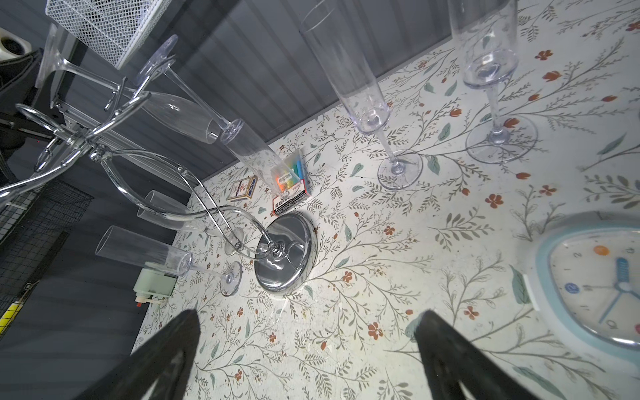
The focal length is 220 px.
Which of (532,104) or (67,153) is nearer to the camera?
(67,153)

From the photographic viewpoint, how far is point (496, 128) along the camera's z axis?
11.18 inches

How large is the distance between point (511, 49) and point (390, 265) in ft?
0.818

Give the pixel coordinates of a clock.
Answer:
(599, 277)

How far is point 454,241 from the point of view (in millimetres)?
275

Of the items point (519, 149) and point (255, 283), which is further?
point (255, 283)

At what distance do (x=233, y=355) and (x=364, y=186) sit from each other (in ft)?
1.221

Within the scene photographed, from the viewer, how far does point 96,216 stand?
0.695 metres

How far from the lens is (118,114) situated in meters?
0.233

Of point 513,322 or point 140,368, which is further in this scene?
point 513,322

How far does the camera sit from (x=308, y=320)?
35.0 cm

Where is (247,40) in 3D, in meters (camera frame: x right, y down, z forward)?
(-0.133, -0.318, 0.491)

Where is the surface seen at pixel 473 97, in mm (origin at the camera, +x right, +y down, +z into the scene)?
(253, -139, 342)

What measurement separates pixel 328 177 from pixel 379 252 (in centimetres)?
18.7

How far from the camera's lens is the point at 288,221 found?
44.9 cm

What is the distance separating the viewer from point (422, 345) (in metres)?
0.094

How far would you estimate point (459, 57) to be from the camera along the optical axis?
218mm
